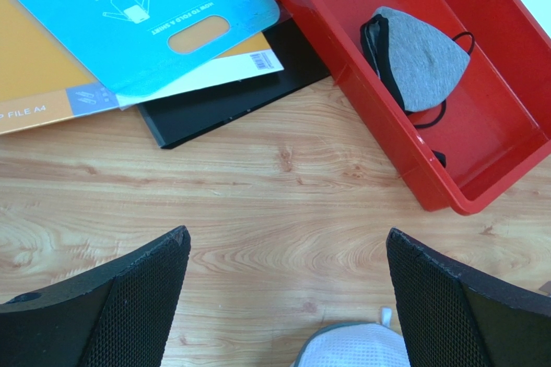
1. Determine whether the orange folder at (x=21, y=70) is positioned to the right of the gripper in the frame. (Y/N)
N
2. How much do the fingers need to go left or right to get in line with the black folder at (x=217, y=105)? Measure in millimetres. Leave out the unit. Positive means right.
-84
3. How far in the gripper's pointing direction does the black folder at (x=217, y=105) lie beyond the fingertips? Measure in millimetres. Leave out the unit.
243
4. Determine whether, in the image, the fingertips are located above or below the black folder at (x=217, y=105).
below
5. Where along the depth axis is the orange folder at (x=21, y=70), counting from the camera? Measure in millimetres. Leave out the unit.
329
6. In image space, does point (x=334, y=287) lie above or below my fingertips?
below
